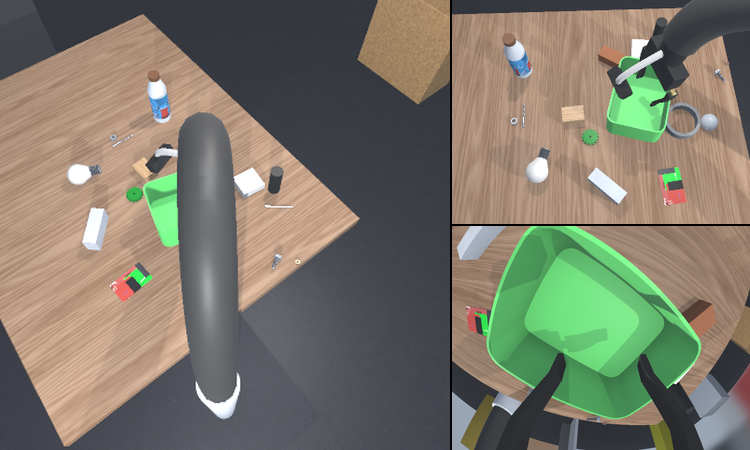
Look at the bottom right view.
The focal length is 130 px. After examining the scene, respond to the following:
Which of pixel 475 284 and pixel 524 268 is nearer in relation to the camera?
pixel 524 268

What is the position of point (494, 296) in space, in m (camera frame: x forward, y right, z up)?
(0.144, -0.171, 0.066)

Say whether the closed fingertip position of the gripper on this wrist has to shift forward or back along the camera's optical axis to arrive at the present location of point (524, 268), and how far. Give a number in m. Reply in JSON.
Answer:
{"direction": "back", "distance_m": 0.044}

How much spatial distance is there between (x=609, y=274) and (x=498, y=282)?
6.61 inches

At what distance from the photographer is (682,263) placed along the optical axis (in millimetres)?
134

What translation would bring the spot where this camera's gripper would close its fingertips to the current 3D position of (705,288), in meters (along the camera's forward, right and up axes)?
(0.023, 0.174, 0.106)

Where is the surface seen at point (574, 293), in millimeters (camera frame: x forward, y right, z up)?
(151, -33, 57)

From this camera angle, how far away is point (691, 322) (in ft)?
0.47

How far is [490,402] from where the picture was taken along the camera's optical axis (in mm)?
1593

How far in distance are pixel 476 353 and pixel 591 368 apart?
10.79 inches

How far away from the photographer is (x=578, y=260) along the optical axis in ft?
0.43

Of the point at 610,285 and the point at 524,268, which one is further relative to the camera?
the point at 610,285

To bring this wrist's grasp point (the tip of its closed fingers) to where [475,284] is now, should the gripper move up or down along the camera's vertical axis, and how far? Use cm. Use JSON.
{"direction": "up", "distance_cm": 11.7}

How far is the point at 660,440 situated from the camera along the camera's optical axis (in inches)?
40.97

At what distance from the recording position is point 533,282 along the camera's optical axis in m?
0.12

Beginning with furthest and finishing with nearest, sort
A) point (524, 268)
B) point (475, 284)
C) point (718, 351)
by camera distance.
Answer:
1. point (718, 351)
2. point (475, 284)
3. point (524, 268)

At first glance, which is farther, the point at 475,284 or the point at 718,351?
the point at 718,351

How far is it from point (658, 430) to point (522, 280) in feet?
5.82

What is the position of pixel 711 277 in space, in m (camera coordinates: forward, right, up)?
(0.139, 0.188, 0.104)

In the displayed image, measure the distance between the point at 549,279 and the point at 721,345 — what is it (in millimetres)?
371

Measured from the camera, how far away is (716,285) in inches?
5.69

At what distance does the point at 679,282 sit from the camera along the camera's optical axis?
0.483 feet

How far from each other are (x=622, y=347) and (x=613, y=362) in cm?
3.0

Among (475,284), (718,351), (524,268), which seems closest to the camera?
(524,268)

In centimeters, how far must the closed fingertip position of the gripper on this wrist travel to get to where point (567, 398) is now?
6.0

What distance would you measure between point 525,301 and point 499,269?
0.279 feet

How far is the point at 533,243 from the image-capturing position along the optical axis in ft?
0.23
